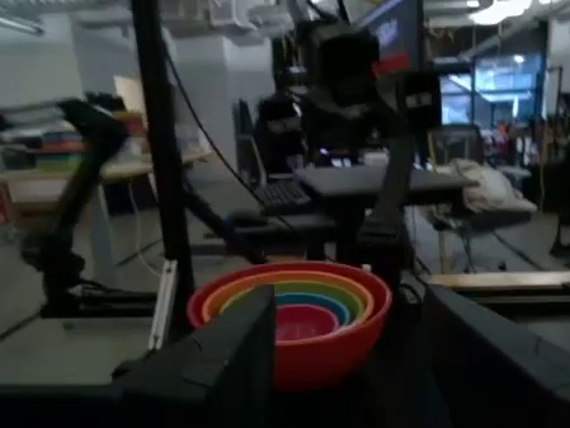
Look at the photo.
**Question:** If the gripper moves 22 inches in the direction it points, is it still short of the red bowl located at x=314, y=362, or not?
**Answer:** No

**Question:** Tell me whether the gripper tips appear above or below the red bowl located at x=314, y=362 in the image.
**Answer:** Above

